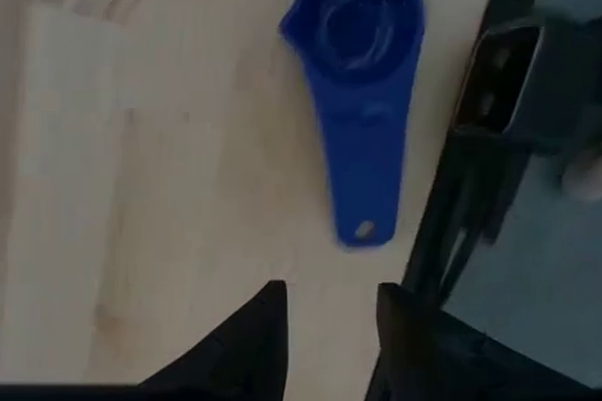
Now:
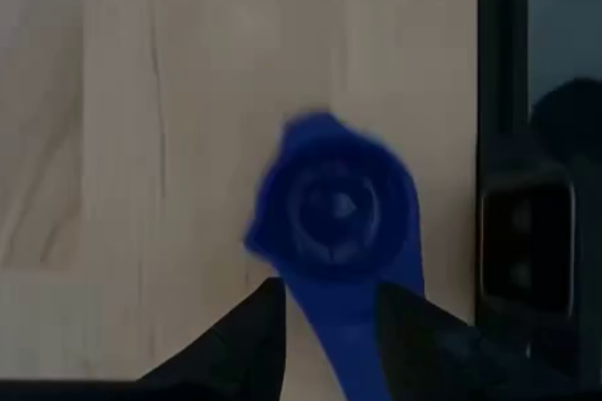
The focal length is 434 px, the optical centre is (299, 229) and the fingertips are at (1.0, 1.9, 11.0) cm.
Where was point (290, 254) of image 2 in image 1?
[310, 45]
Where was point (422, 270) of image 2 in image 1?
[412, 91]
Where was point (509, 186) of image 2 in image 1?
[500, 34]
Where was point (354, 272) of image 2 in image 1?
[359, 81]
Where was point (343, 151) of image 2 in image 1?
out of view
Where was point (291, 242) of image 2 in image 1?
[314, 36]
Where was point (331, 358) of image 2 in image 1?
[327, 141]
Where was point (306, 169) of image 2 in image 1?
out of view
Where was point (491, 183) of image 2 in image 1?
[489, 31]
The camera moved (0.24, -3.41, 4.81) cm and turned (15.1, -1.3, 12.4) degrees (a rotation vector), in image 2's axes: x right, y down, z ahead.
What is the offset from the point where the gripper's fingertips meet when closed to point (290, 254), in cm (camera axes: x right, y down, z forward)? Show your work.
Match in image 1: (310, 45)
Lens distortion: small
Without the rotation = (310, 45) rotated by (-15.1, 1.3, -12.4) degrees = (294, 169)
Disparity in y = 169 − 254 = -85 px
Pixels from centre = 169 − 229 = -60 px
Depth = (focal length × move down − pixels from centre × move ahead) / disparity = (434 × (-3.41) − (-60) × 4.81) / (-85) = (-1479.94 − (-288.6)) / (-85) = -1191.34 / (-85) = 14.0 cm
Right of the camera = (x − centre x) × depth / focal length = (290 − 299) × 14.0 / 434 = -0.3 cm
Down from the camera = (y − centre y) × depth / focal length = (254 − 229) × 14.0 / 434 = 0.8 cm
From the fingertips = (right, down, depth) − fingertips = (-0.3, 0.8, 14.0) − (1.0, 1.9, 11.0) = (-1.3, -1.1, 3.0) cm
Between the fingers? no
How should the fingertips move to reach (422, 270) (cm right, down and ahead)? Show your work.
Match in image 1: (412, 91)
Lens distortion: small
Without the rotation = (412, 91) rotated by (-15.1, 1.3, -12.4) degrees = (397, 188)
Disparity in y = 188 − 270 = -82 px
Pixels from centre = 188 − 229 = -41 px
Depth = (focal length × move down − pixels from centre × move ahead) / disparity = (434 × (-3.41) − (-41) × 4.81) / (-82) = (-1479.94 − (-197.21)) / (-82) = -1282.73 / (-82) = 15.6 cm
Right of the camera = (x − centre x) × depth / focal length = (422 − 299) × 15.6 / 434 = 4.4 cm
Down from the camera = (y − centre y) × depth / focal length = (270 − 229) × 15.6 / 434 = 1.5 cm
From the fingertips = (right, down, depth) − fingertips = (4.4, 1.5, 15.6) − (1.0, 1.9, 11.0) = (3.4, -0.4, 4.6) cm
Between the fingers? no
